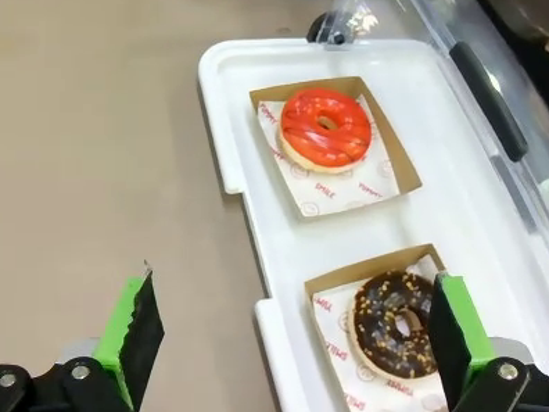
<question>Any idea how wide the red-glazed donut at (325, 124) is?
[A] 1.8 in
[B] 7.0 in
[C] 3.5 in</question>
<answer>[C] 3.5 in</answer>
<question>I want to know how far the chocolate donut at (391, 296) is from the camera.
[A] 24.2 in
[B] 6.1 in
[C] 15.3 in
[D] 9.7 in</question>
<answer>[C] 15.3 in</answer>
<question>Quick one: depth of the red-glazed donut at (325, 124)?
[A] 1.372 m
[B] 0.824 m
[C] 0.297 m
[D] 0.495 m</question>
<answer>[D] 0.495 m</answer>
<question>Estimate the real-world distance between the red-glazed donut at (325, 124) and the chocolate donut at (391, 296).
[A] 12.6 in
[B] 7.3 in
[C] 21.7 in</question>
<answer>[B] 7.3 in</answer>
